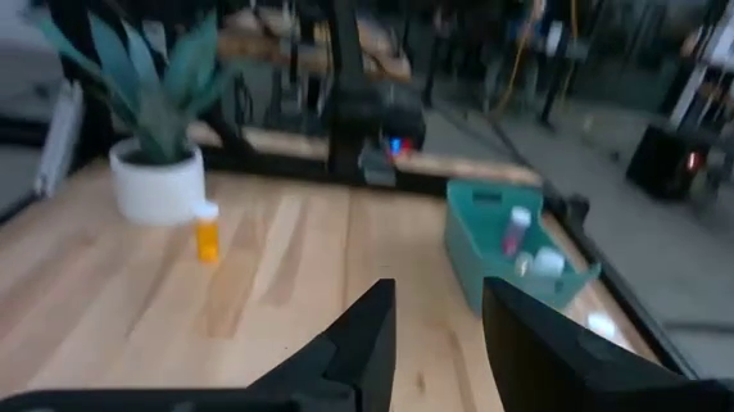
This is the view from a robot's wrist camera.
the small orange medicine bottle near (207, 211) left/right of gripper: left
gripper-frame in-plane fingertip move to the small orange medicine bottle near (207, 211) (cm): left by 22.3, down by 8.2
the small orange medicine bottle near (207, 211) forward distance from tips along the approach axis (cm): 31.9
